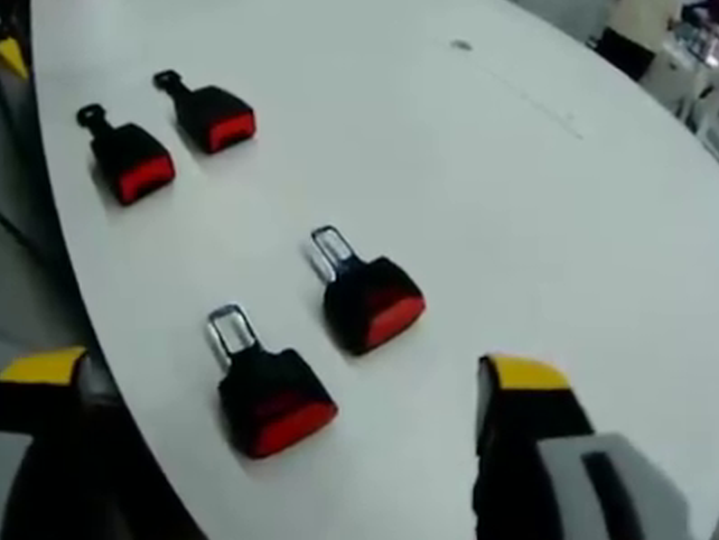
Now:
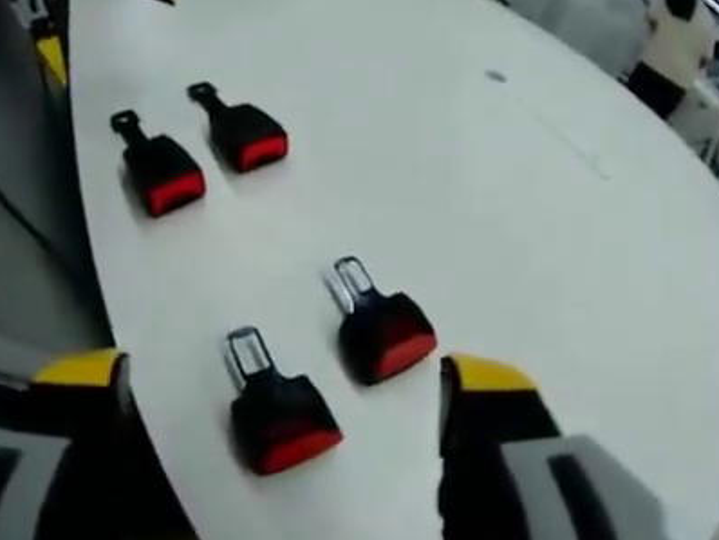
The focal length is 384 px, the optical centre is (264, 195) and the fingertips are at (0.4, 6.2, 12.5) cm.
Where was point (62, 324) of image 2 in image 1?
[41, 315]
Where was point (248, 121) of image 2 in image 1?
[213, 103]
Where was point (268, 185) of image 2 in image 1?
[238, 163]
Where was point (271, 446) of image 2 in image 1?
[263, 427]
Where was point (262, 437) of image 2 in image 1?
[253, 418]
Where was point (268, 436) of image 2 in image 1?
[259, 416]
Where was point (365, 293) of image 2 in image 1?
[346, 261]
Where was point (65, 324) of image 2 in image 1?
[45, 315]
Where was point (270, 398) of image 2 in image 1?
[257, 376]
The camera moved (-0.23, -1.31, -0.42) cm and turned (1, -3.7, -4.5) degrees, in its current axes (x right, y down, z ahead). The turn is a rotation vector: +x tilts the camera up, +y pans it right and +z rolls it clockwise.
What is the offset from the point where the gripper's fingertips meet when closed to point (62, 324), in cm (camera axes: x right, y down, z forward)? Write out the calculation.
Match in image 1: (41, 315)
Lens distortion: too large to triangulate
Estimated depth ≈ 21.6 cm
Right of the camera ≈ -13.2 cm
Down from the camera ≈ 8.4 cm
From the fingertips = (right, down, depth) - fingertips = (-13.2, 8.4, 21.6) - (0.4, 6.2, 12.5) = (-13.6, 2.2, 9.1) cm
If I closed now, would that point be between the fingertips? no
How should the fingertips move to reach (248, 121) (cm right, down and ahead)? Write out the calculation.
Match in image 1: (213, 103)
Lens distortion: too large to triangulate
Estimated depth ≈ 33.3 cm
Right of the camera = (x - centre x) × depth / focal length = (248 - 264) × 33.3 / 384 = -1.4 cm
Down from the camera = (y - centre y) × depth / focal length = (121 - 195) × 33.3 / 384 = -6.4 cm
From the fingertips = (right, down, depth) - fingertips = (-1.4, -6.4, 33.3) - (0.4, 6.2, 12.5) = (-1.8, -12.6, 20.8) cm
If I closed now, would that point be between the fingertips? no
